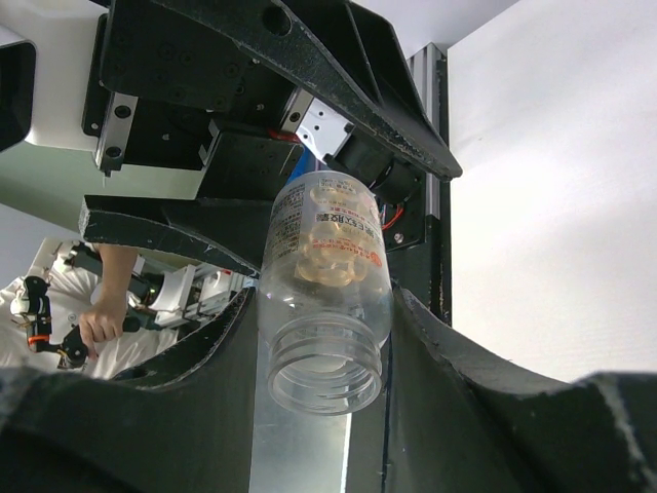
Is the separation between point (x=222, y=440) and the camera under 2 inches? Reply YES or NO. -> NO.
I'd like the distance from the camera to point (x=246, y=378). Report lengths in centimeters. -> ~10.1 centimeters.
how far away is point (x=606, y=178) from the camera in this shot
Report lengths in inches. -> ~15.8 inches.
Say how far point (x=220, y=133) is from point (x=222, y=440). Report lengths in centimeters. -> ~13.8 centimeters.
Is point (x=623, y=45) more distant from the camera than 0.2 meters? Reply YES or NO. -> YES.
